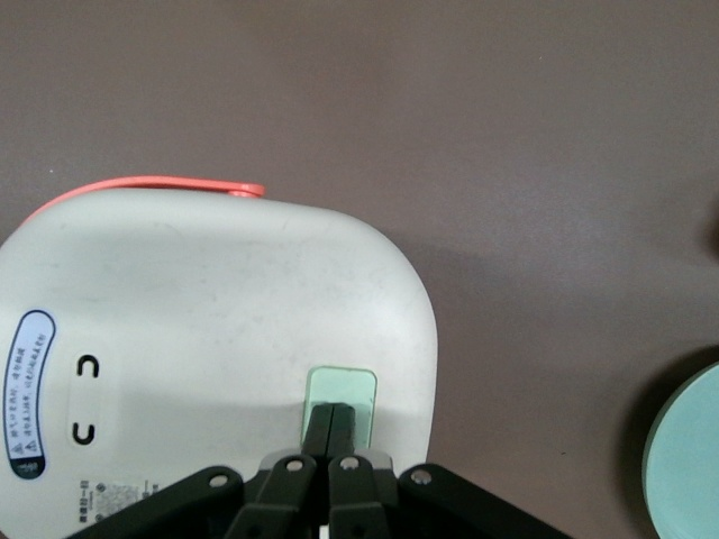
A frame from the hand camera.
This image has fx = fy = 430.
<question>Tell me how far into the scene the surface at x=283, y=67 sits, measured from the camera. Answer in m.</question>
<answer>0.331 m or so.</answer>
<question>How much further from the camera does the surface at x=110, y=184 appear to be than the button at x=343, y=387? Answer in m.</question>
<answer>My estimate is 0.056 m.</answer>
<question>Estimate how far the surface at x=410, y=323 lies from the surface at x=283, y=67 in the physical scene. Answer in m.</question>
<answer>It's about 0.255 m.</answer>
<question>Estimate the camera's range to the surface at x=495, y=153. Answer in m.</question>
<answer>I'd say 0.336 m.</answer>
